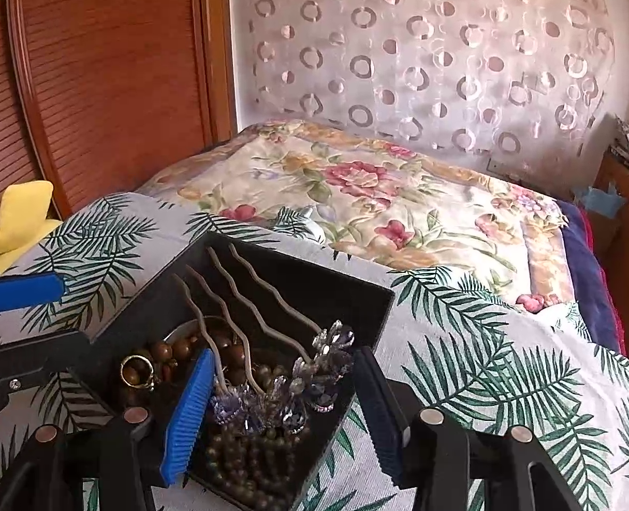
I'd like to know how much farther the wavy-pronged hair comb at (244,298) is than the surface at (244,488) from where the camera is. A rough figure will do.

Roughly 108 mm.

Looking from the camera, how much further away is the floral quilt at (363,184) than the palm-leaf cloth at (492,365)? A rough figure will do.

Roughly 789 mm.

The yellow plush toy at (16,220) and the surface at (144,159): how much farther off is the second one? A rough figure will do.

Roughly 558 mm.

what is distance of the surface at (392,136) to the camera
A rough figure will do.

Roughly 1859 mm.

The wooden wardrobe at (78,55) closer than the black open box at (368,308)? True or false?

False.

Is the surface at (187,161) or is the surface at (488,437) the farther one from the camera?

The surface at (187,161).

